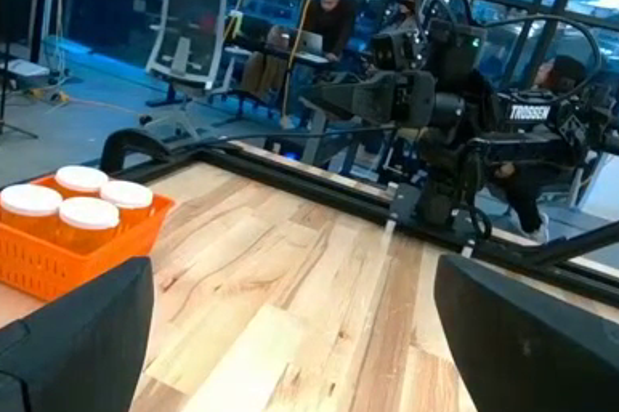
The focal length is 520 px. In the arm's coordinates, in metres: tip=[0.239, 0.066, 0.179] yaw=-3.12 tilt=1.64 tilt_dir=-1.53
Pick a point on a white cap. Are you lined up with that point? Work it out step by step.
White cap: at (26, 199)
Spot straight below the gripper: below the image
Error right in the image ≈ -0.161 m
Error up in the image ≈ 0.279 m
Image right, in the arm's axes = (cos(yaw), sin(yaw)) = (cos(-3.12), sin(-3.12)) = (-1.000, -0.022)
Image up, in the arm's axes = (-sin(yaw), cos(yaw)) = (0.022, -1.000)
Move = error right * image right + error up * image up = -0.161 * (-1.000, -0.022) + 0.279 * (0.022, -1.000) = (0.167, -0.275) m
Target = tip + move = (0.239, 0.066) + (0.167, -0.275) = (0.406, -0.209) m
Distance to move = sqrt(0.167^2 + (-0.275)^2) = 0.322 m
Lined up (within 0.02 m)? 0.322 >= 0.02, so no
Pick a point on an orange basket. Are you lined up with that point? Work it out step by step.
Orange basket: at (29, 263)
Spot straight below the gripper: below the image
Error right in the image ≈ -0.144 m
Error up in the image ≈ 0.254 m
Image right, in the arm's axes = (cos(yaw), sin(yaw)) = (cos(-3.12), sin(-3.12)) = (-1.000, -0.022)
Image up, in the arm's axes = (-sin(yaw), cos(yaw)) = (0.022, -1.000)
Move = error right * image right + error up * image up = -0.144 * (-1.000, -0.022) + 0.254 * (0.022, -1.000) = (0.150, -0.251) m
Target = tip + move = (0.239, 0.066) + (0.150, -0.251) = (0.389, -0.185) m
Distance to move = sqrt(0.150^2 + (-0.251)^2) = 0.292 m
Lined up (within 0.02 m)? 0.292 >= 0.02, so no
